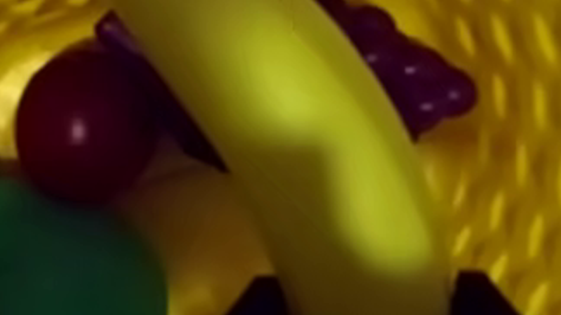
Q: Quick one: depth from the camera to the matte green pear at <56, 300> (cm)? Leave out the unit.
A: 18.1
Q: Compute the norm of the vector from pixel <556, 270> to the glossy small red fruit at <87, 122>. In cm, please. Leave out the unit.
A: 15.8
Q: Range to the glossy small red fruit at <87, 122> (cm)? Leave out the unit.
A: 17.3
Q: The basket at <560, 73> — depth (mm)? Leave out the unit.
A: 194
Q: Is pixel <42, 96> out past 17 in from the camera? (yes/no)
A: no
